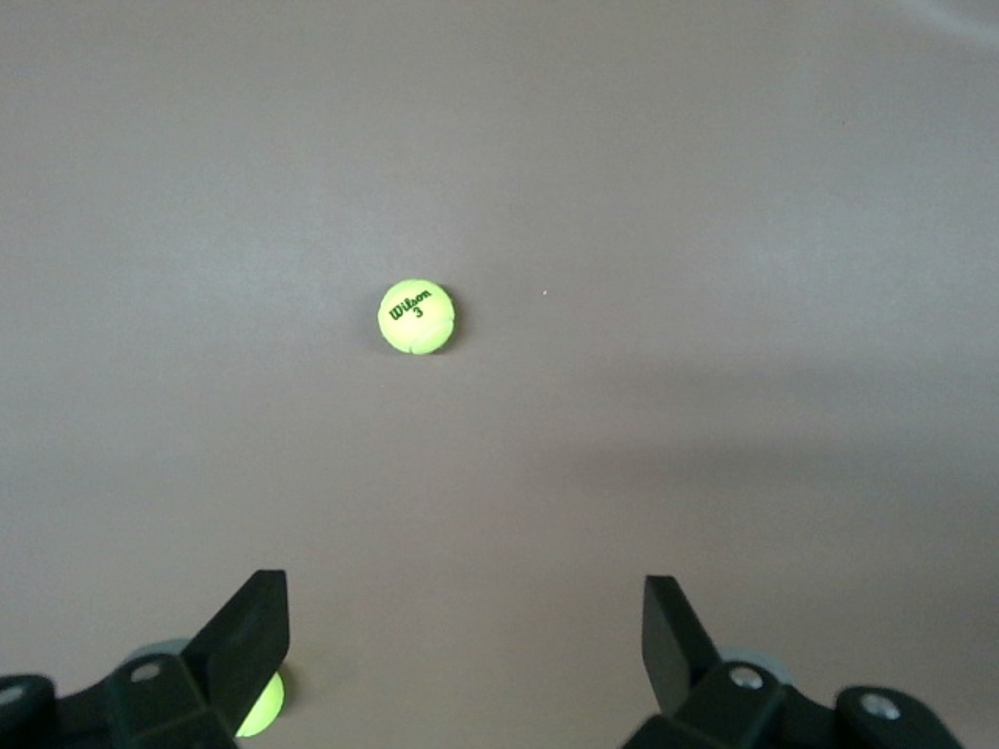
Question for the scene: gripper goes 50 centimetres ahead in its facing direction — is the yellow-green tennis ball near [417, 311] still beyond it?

No.

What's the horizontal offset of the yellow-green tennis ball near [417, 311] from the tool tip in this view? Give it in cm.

Left by 6.6 centimetres.

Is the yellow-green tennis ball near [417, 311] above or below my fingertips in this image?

Above.

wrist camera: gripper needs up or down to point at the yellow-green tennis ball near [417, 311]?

Up.

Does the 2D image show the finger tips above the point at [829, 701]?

Yes.

